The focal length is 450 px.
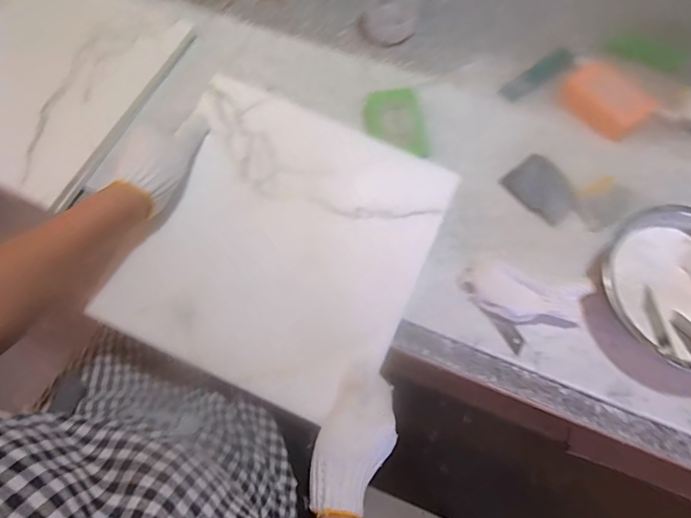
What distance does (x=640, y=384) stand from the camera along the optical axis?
461 mm

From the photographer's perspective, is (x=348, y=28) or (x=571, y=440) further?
(x=571, y=440)

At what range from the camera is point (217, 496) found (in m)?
0.253

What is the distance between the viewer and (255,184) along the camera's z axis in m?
0.483

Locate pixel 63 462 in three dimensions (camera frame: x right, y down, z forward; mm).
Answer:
(-149, 108, 226)

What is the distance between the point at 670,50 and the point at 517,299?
0.425 m

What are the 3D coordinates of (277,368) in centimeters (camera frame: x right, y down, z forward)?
(-7.1, 11.3, 45.6)

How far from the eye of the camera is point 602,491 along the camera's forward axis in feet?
3.405

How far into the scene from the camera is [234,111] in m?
0.496

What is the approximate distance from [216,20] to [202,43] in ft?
0.152

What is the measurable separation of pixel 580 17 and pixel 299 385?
0.616 meters

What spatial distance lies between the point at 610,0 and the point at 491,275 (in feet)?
1.520

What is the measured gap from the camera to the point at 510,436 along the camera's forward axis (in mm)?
1121

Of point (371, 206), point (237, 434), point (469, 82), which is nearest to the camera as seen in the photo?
point (237, 434)

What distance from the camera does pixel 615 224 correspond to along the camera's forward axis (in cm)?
50.6

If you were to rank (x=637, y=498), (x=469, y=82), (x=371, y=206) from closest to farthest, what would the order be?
(x=371, y=206)
(x=469, y=82)
(x=637, y=498)

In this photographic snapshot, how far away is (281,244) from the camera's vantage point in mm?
480

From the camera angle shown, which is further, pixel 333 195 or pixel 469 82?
pixel 469 82

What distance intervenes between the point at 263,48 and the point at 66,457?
52.7cm

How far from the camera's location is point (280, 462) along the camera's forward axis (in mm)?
439

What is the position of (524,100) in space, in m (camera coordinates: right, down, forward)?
(0.223, -0.199, 0.577)

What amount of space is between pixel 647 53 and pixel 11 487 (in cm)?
77.5

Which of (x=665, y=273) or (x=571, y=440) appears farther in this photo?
(x=571, y=440)
